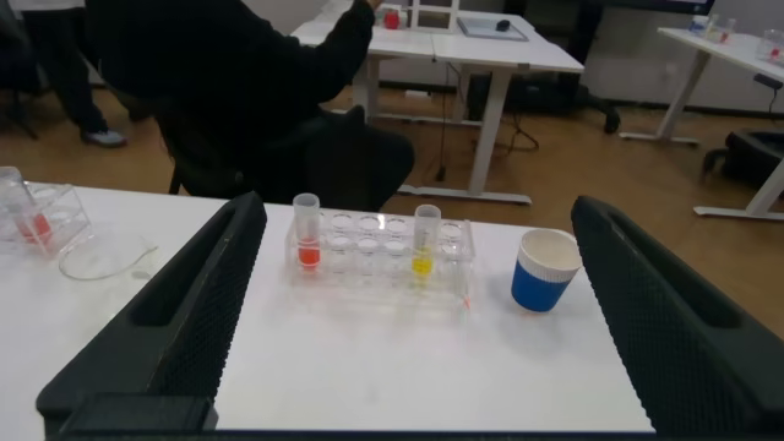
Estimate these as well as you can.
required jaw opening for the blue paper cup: 6cm.
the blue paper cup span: 10cm.
